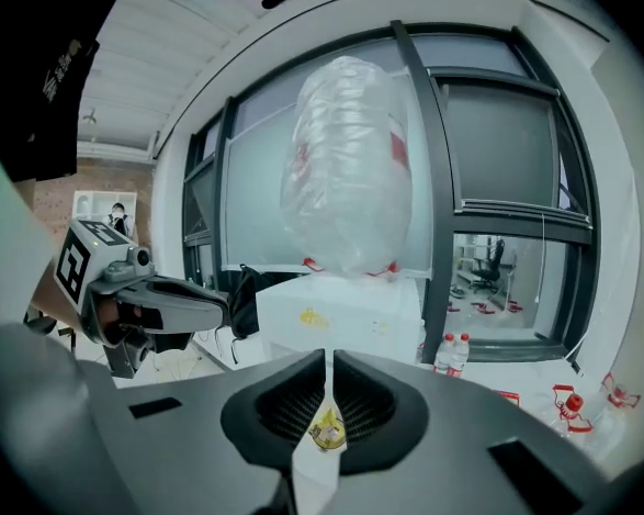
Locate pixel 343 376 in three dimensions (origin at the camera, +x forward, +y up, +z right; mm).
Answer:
(85, -71, 13)

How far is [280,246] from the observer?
3.790ft

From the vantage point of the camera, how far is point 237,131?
141.5 centimetres

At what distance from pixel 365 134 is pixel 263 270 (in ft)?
3.827

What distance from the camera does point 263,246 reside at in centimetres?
123.5

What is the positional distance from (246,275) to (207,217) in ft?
3.448

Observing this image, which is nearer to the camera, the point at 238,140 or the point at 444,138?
the point at 444,138

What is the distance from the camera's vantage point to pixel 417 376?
5.7 cm

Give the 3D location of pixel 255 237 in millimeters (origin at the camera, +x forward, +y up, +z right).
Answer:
(1273, 160, -533)

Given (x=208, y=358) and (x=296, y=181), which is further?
(x=208, y=358)

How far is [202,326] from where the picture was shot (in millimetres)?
128

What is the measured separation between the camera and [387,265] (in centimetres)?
29.8

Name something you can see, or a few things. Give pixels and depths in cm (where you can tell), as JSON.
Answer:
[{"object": "white box", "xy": [342, 309], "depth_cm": 23.1}, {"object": "clear plastic bag", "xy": [348, 166]}]

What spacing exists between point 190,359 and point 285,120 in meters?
2.191

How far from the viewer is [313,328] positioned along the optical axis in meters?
0.255

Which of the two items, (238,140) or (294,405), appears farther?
(238,140)

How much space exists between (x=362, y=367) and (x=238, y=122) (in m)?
2.225

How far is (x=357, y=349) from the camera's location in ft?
0.725
